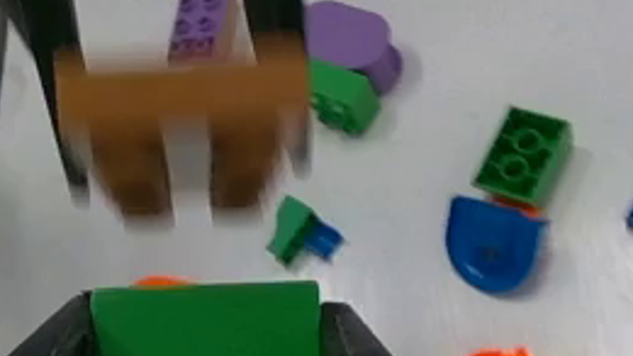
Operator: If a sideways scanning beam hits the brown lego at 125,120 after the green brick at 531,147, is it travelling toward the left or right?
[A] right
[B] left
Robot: B
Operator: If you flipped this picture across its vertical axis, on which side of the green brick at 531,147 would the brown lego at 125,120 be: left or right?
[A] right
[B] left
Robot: A
